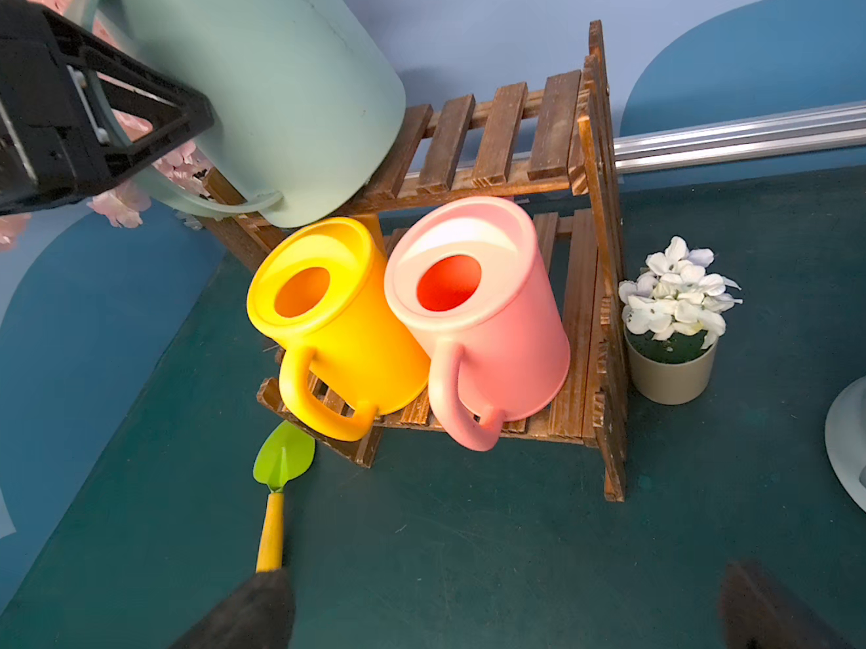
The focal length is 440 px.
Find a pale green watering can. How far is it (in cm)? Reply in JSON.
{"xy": [267, 42], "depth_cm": 24.4}
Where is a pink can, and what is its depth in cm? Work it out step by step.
Position in the image: (477, 264)
Edge pixels: (438, 208), (524, 417)
Span in pixels = √((524 - 438)² + (417 - 208)²) = 226 px
True span ≈ 14.3 cm
Depth = focal length × true span / span in pixels = 440 × 14.3 / 226 = 27.8 cm
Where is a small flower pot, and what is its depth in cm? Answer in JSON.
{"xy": [669, 384], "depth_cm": 42.1}
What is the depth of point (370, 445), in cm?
52.9
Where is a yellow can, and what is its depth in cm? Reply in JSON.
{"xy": [320, 308], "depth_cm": 27.9}
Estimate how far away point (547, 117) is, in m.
0.303
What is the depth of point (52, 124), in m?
0.173
